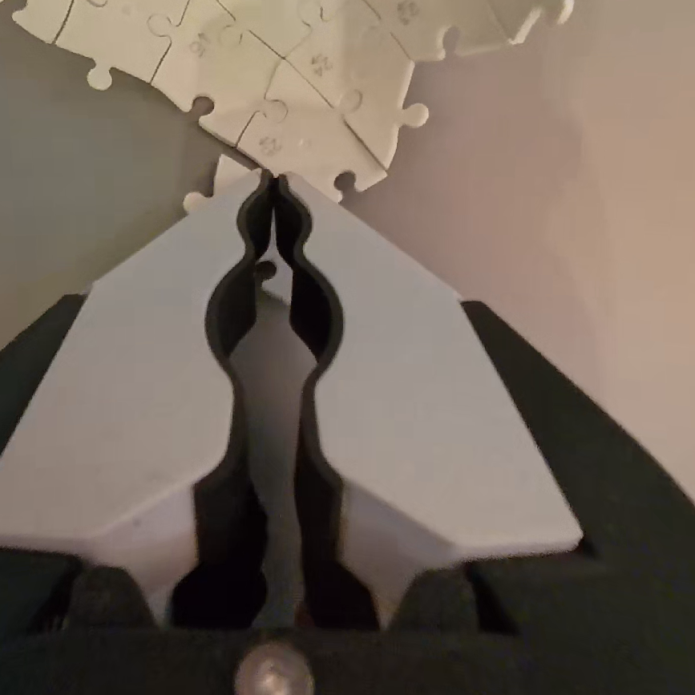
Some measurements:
Which has the lower depth value, pixel column 563, row 430 or the table at pixel column 667, row 220? -> pixel column 563, row 430
Which has the lower depth value, pixel column 537, row 423 or pixel column 500, row 275? -> pixel column 537, row 423
Which has the lower depth value, pixel column 393, row 529 or pixel column 370, row 606? -> pixel column 393, row 529
